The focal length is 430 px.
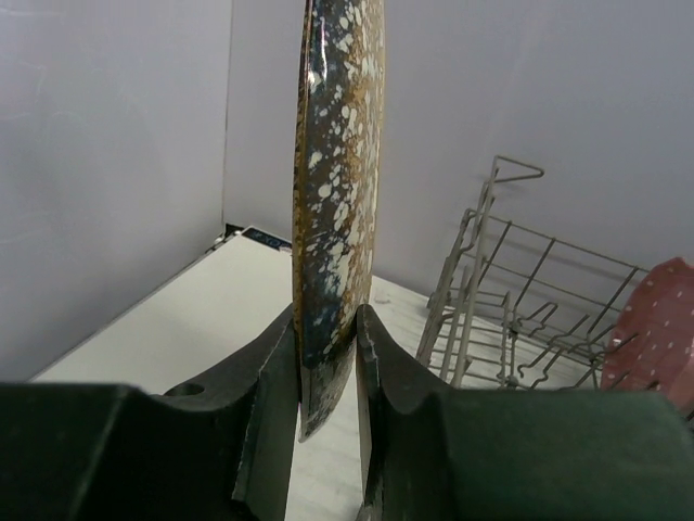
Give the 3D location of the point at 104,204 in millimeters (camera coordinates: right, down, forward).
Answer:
(-276, -71, 479)

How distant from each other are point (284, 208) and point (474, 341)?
1.188 feet

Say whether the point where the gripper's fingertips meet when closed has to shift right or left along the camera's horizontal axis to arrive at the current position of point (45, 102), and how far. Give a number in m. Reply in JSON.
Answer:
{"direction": "left", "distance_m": 0.264}

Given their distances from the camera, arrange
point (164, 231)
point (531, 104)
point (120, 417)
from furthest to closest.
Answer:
point (164, 231)
point (531, 104)
point (120, 417)

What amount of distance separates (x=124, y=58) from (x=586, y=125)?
51.7cm

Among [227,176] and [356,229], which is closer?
[356,229]

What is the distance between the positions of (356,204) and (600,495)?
0.10 m

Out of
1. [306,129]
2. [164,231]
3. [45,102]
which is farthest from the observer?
[164,231]

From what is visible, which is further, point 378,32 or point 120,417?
point 378,32

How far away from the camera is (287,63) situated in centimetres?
58.2

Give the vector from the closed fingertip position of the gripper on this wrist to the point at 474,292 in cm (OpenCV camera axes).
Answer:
(11.0, 0.4, 19.8)

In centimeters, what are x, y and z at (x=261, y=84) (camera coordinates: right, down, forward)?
(-12.3, -26.3, 60.8)

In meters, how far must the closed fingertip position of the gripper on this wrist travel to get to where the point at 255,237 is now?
0.59

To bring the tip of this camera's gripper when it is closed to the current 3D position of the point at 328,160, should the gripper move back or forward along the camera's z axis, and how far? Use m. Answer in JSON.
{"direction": "back", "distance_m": 0.041}

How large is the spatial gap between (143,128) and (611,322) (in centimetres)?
66.4

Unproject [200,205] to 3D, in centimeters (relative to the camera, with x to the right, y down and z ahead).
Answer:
(-23.1, -9.6, 66.3)

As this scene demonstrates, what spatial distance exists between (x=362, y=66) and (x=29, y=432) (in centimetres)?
10.9

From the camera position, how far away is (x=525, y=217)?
0.57m

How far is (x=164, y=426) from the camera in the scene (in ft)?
0.13

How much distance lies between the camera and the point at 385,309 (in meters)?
0.63

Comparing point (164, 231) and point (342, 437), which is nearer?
point (342, 437)

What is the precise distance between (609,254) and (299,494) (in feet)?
1.56

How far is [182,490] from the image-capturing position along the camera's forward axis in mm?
44

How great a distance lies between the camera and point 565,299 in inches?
23.65

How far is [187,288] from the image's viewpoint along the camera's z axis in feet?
1.91

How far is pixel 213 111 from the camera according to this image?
2.003 feet

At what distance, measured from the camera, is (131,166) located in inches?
19.63
